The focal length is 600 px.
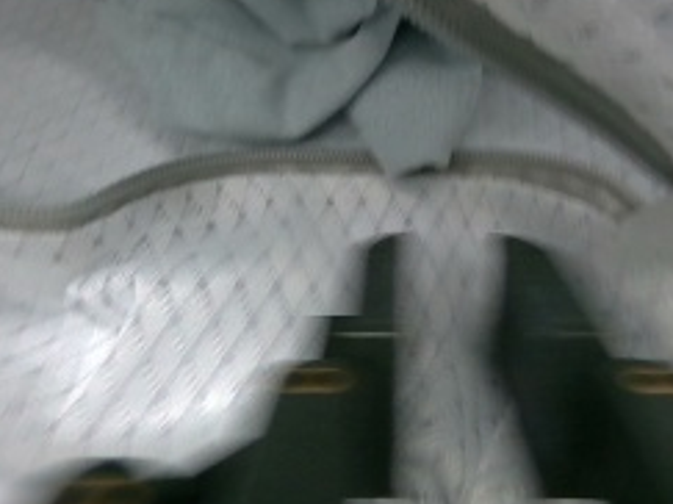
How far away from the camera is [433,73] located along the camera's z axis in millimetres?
120

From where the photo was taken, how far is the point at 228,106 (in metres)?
0.125

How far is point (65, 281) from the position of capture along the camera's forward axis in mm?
118

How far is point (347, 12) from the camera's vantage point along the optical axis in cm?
12.0

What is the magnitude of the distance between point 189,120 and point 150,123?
0.014 meters

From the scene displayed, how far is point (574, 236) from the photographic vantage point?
112 millimetres

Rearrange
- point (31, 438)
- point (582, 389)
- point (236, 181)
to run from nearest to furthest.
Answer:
point (582, 389), point (31, 438), point (236, 181)

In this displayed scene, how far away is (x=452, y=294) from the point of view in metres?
0.104

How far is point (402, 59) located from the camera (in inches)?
4.80

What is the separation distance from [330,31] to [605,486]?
3.82 inches

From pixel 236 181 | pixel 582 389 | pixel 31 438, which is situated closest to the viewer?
pixel 582 389

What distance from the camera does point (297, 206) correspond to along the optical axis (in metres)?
0.123

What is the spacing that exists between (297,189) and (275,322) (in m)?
0.029

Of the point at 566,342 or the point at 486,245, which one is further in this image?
the point at 486,245

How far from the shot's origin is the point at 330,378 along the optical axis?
70 millimetres

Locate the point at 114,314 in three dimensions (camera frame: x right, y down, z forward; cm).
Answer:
(-4.0, 1.1, 11.5)

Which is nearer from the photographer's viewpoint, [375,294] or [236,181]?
[375,294]

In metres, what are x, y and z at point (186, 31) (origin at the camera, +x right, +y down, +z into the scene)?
(-0.032, -0.048, 0.134)

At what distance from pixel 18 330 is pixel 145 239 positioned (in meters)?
0.027

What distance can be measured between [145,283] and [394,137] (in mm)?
55

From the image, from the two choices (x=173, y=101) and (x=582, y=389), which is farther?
(x=173, y=101)

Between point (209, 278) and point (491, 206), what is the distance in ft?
0.185

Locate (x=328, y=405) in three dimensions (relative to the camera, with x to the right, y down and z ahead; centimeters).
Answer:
(-0.1, 1.6, 6.5)
